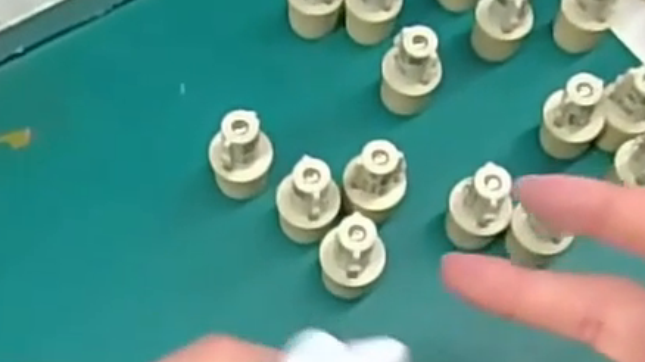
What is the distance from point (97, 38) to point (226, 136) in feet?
0.312

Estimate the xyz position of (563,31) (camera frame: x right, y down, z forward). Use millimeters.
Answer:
(106, -66, 422)

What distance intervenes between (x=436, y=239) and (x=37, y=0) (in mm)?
190

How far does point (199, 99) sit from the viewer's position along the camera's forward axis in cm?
40.4

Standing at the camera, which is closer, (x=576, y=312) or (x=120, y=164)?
(x=576, y=312)

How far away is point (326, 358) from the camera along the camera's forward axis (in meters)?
0.247

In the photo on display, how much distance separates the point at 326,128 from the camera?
40.4cm

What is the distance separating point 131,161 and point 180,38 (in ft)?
0.191

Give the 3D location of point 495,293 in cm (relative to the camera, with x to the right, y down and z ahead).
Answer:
(5.1, 3.3, 28.5)

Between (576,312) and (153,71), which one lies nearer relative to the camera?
(576,312)

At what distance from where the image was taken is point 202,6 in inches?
16.50

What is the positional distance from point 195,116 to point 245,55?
0.036 metres

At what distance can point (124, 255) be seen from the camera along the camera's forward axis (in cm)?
39.4

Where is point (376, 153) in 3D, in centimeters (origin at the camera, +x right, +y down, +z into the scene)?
(2.0, -1.0, 35.1)

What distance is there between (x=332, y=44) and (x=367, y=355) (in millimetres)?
195

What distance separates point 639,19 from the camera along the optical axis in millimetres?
432

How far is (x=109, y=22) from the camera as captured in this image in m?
0.412

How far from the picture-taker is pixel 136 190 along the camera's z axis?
39.4 cm

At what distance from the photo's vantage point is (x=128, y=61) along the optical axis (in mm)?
408

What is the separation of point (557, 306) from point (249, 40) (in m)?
0.195

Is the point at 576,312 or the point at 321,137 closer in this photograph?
the point at 576,312
